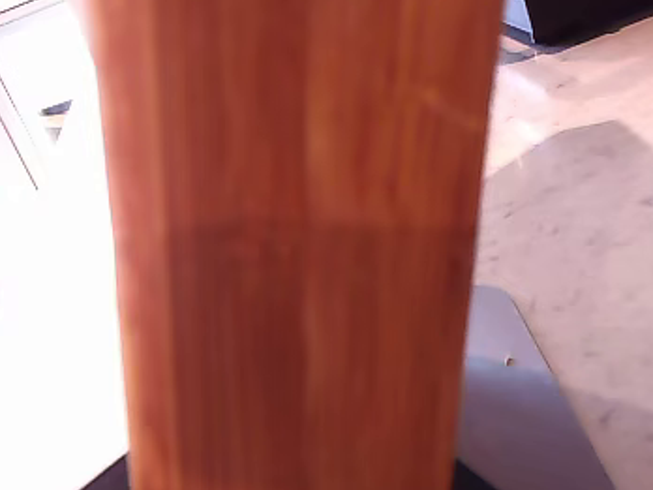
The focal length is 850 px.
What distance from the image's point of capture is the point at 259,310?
77mm

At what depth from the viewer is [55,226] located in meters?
0.647

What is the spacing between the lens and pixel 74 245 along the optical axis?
600mm

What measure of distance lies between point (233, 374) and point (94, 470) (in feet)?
0.959

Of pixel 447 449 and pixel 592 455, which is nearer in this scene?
pixel 447 449

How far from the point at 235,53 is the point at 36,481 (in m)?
0.328

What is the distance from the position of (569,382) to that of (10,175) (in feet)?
9.250

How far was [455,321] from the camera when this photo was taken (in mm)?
80

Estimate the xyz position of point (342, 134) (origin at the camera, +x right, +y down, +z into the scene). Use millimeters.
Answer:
(1, -9, 71)

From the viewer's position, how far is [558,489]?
0.862 ft

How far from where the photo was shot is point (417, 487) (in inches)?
3.38

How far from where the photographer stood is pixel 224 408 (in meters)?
0.081

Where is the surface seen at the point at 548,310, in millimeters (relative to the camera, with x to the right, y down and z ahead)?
(88, 26, 347)

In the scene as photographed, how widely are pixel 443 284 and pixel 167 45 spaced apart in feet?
0.104

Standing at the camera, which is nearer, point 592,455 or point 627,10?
point 592,455

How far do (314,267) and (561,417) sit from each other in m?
0.236

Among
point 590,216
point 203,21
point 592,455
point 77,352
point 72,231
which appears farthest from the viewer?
point 72,231

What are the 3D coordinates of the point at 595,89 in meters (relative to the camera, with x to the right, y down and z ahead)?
(0.164, -0.095, 0.541)

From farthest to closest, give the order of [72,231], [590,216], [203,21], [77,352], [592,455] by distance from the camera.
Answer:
1. [72,231]
2. [77,352]
3. [590,216]
4. [592,455]
5. [203,21]

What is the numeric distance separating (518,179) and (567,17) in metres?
0.221

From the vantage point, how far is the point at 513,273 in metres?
0.381

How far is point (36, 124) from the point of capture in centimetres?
285.5

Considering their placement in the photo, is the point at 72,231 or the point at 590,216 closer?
the point at 590,216
